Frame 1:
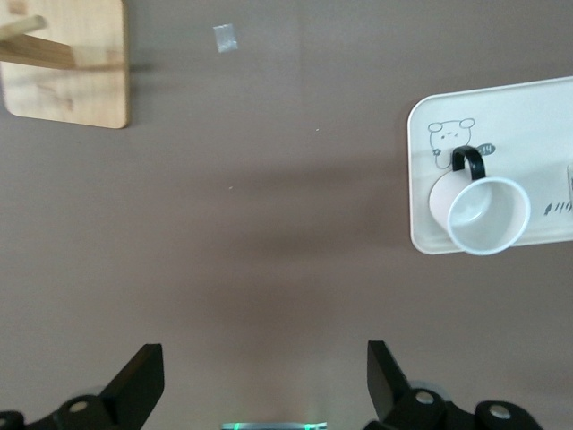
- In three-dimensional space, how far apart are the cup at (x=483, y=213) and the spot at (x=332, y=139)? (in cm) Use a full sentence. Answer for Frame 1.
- Measured point to point, the cup at (x=483, y=213) and the spot at (x=332, y=139) are 23.8 cm apart.
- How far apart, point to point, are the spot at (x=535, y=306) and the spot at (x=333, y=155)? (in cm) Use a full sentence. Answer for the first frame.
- From the spot at (x=535, y=306) to the spot at (x=333, y=155) it is 39.2 cm.
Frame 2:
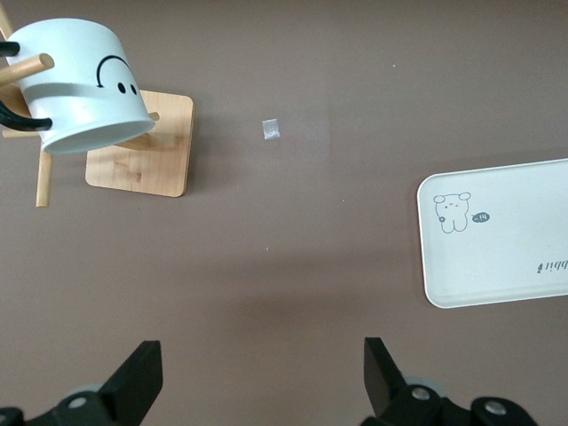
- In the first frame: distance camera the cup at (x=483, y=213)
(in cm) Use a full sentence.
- The cup at (x=483, y=213) lies at roughly 48.4 cm from the camera.
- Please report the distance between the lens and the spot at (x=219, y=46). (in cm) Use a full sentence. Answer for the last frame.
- The photo places the spot at (x=219, y=46) at a depth of 53.5 cm.
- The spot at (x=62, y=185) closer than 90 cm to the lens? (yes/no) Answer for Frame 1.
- yes
